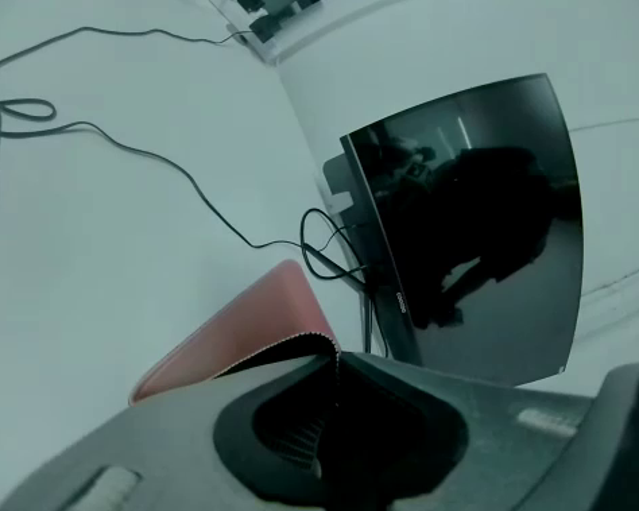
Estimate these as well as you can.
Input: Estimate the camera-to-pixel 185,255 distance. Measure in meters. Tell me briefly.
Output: Close to 0.167m.
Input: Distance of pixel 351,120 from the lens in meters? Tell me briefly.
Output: It's 0.445m away.
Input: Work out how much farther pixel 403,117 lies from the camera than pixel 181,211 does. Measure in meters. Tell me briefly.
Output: Close to 0.086m.
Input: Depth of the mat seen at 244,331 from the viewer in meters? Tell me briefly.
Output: The mat seen at 244,331 sits about 0.193m away.
